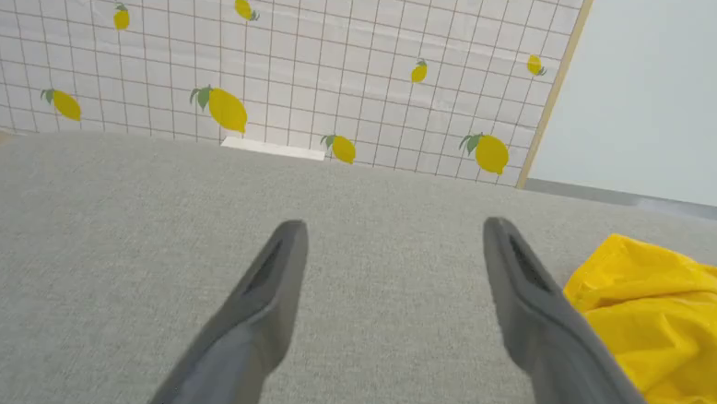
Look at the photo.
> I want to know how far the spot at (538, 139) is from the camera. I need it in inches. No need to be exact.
38 in
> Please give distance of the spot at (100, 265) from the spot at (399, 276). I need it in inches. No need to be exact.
8 in
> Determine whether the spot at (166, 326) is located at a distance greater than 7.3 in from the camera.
yes
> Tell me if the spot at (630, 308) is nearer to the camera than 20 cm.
no
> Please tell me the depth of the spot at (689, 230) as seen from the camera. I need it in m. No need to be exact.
0.47 m
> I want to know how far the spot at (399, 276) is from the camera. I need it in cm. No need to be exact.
32 cm
